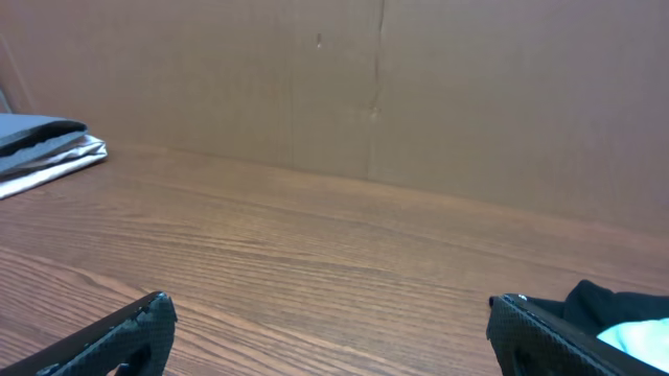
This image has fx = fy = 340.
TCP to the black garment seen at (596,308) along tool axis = 18.6 centimeters
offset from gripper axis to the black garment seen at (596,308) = Right by 26.5 centimeters and down by 18.1 centimeters
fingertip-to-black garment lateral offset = Right by 26.5 centimeters
